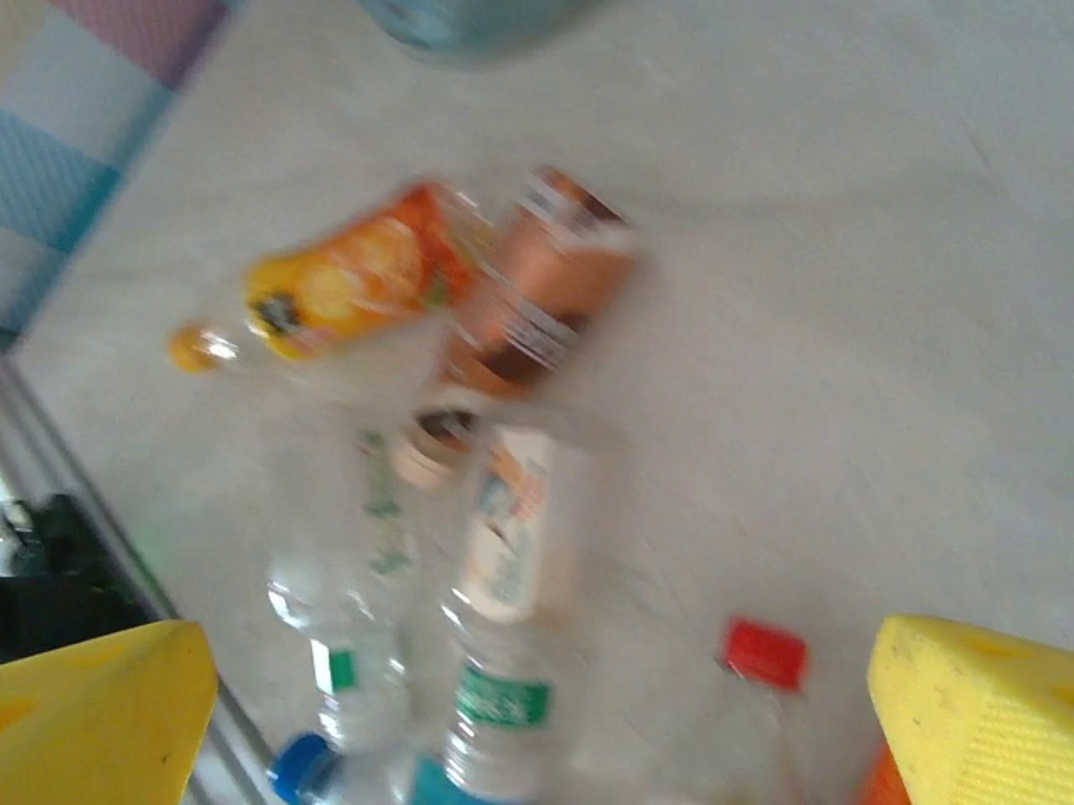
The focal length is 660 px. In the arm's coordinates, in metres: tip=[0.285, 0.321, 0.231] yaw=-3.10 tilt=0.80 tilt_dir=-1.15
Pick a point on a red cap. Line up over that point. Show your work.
Red cap: pixel (764, 651)
Where the gripper would land: (719, 608)
Offset right in the image ≈ 0.019 m
Offset up in the image ≈ -0.014 m
Image right, in the arm's axes = (cos(yaw), sin(yaw)) = (cos(-3.10), sin(-3.10)) = (-0.999, -0.042)
Image up, in the arm's axes = (-sin(yaw), cos(yaw)) = (0.042, -0.999)
Move = offset right · image right + offset up · image up = 0.019 · (-0.999, -0.042) + (-0.014) · (0.042, -0.999) = (-0.020, 0.013) m
Target = tip + move = (0.285, 0.321) + (-0.020, 0.013) = (0.265, 0.334) m
Distance to move = √((-0.020)² + 0.013²) = 0.024 m
Lined up to begin with (within 0.02 m)? 0.024 ≥ 0.02, so no
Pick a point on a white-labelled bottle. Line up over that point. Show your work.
White-labelled bottle: pixel (514, 537)
Where the gripper would land: (719, 608)
Offset right in the image ≈ -0.071 m
Offset up in the image ≈ 0.029 m
Image right, in the arm's axes = (cos(yaw), sin(yaw)) = (cos(-3.10), sin(-3.10)) = (-0.999, -0.042)
Image up, in the arm's axes = (-sin(yaw), cos(yaw)) = (0.042, -0.999)
Move = offset right · image right + offset up · image up = -0.071 · (-0.999, -0.042) + 0.029 · (0.042, -0.999) = (0.072, -0.026) m
Target = tip + move = (0.285, 0.321) + (0.072, -0.026) = (0.357, 0.295) m
Distance to move = √(0.072² + (-0.026)²) = 0.077 m
Lined up to begin with (within 0.02 m)? 0.077 ≥ 0.02, so no
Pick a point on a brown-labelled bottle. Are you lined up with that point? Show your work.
Brown-labelled bottle: pixel (537, 302)
Where the gripper would land: (719, 608)
Offset right in the image ≈ -0.061 m
Offset up in the image ≈ 0.132 m
Image right, in the arm's axes = (cos(yaw), sin(yaw)) = (cos(-3.10), sin(-3.10)) = (-0.999, -0.042)
Image up, in the arm's axes = (-sin(yaw), cos(yaw)) = (0.042, -0.999)
Move = offset right · image right + offset up · image up = -0.061 · (-0.999, -0.042) + 0.132 · (0.042, -0.999) = (0.066, -0.129) m
Target = tip + move = (0.285, 0.321) + (0.066, -0.129) = (0.351, 0.192) m
Distance to move = √(0.066² + (-0.129)²) = 0.145 m
Lined up (within 0.02 m)? 0.145 ≥ 0.02, so no
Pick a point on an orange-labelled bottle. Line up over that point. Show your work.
Orange-labelled bottle: pixel (328, 296)
Where the gripper would land: (719, 608)
Offset right in the image ≈ -0.177 m
Offset up in the image ≈ 0.155 m
Image right, in the arm's axes = (cos(yaw), sin(yaw)) = (cos(-3.10), sin(-3.10)) = (-0.999, -0.042)
Image up, in the arm's axes = (-sin(yaw), cos(yaw)) = (0.042, -0.999)
Move = offset right · image right + offset up · image up = -0.177 · (-0.999, -0.042) + 0.155 · (0.042, -0.999) = (0.183, -0.147) m
Target = tip + move = (0.285, 0.321) + (0.183, -0.147) = (0.468, 0.174) m
Distance to move = √(0.183² + (-0.147)²) = 0.235 m
Lined up to begin with (within 0.02 m)? 0.235 ≥ 0.02, so no
